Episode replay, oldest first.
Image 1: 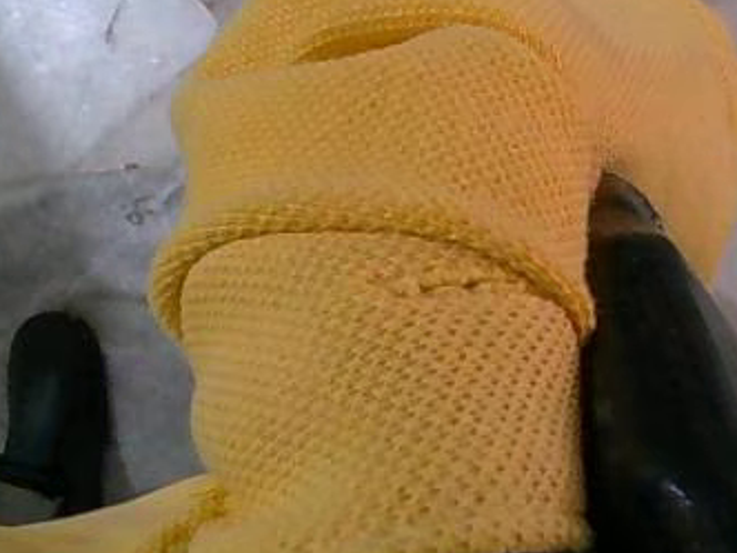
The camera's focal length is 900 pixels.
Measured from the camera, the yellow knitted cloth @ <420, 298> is 5.8 cm away.
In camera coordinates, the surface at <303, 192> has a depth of 6.4 cm.
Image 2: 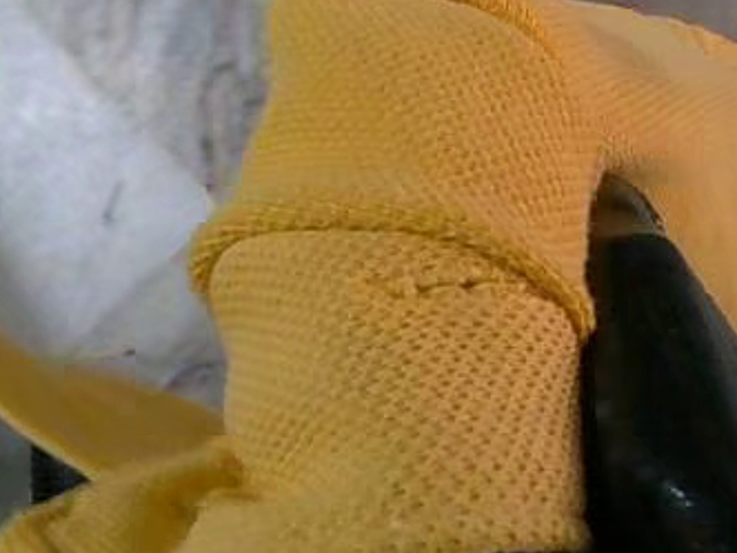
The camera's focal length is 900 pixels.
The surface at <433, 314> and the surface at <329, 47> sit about 2.6 cm from each other.
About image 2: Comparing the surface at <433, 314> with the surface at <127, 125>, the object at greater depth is the surface at <127, 125>.
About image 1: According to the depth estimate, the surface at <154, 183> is 70.6 cm from the camera.
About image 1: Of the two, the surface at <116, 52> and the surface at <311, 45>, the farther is the surface at <116, 52>.
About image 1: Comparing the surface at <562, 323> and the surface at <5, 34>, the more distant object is the surface at <5, 34>.
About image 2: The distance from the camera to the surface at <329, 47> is 7.2 cm.
